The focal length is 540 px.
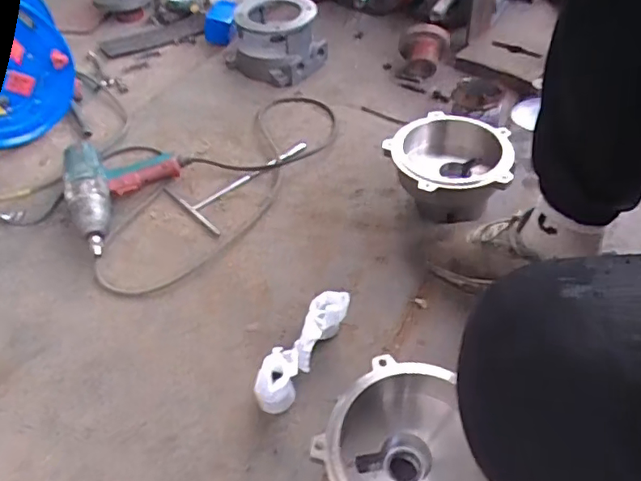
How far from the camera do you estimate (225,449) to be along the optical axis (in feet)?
2.24

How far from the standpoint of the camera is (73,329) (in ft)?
2.74

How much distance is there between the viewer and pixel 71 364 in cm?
79.4

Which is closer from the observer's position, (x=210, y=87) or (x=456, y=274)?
(x=456, y=274)

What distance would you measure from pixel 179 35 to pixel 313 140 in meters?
0.66

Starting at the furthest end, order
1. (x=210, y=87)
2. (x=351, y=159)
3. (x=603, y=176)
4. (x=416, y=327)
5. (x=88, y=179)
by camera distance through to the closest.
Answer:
1. (x=210, y=87)
2. (x=351, y=159)
3. (x=88, y=179)
4. (x=416, y=327)
5. (x=603, y=176)

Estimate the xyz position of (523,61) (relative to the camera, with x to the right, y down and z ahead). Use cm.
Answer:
(47.9, -42.2, 126.6)

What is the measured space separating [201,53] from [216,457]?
3.569 feet

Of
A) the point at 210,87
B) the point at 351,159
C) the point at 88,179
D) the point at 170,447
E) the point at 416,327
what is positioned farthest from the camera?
the point at 210,87

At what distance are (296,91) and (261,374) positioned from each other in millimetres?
765

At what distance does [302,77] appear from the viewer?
1274mm

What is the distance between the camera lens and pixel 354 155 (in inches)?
43.26

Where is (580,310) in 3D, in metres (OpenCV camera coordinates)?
(0.137, 0.037, 0.282)

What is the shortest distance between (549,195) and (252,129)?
677mm

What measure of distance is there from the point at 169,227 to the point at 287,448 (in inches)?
18.62

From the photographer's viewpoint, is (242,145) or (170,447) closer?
(170,447)

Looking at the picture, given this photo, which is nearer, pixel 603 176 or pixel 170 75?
pixel 603 176

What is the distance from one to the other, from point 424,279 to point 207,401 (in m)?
0.38

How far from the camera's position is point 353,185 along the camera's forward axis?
3.373ft

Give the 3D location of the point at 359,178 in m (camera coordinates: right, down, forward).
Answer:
(0.076, -0.120, 1.042)

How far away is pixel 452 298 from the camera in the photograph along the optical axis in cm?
82.2

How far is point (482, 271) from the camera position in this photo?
31.59 inches

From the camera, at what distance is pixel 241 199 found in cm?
100.4
